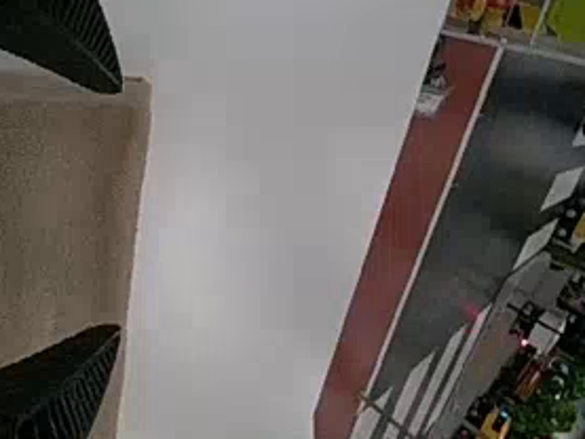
Query: please estimate depth for the towel at (22, 222)
(Unit: meters)
Result: 0.26
Query: Tell me how far into the scene point (271, 24) sits, measured from the camera. (Unit: meters)
Result: 0.35
Query: Is point (484, 218) out past 1.9m from the camera? (Y/N)
Result: Y.
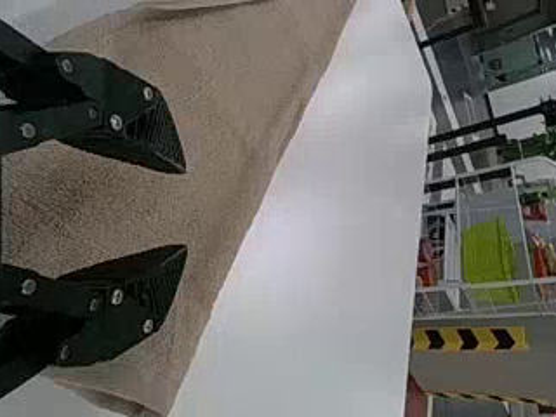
Query: please estimate depth for the towel at (230, 112)
(Unit: meters)
Result: 0.33
Query: Tell me how far into the scene point (219, 351) sits, measured from the camera. (Unit: meters)
Result: 0.28
Query: Is point (501, 49) out past 4m from the camera? (Y/N)
Result: Y.
